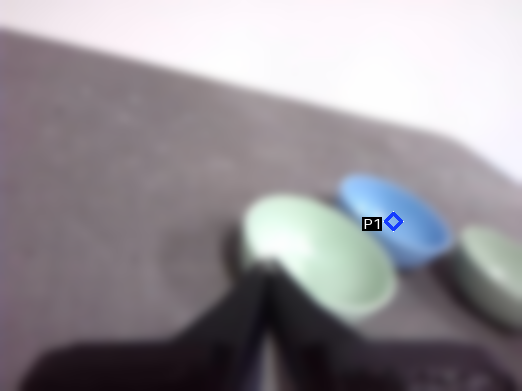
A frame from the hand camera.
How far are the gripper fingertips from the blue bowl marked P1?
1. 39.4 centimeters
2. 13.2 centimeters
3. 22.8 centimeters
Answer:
1
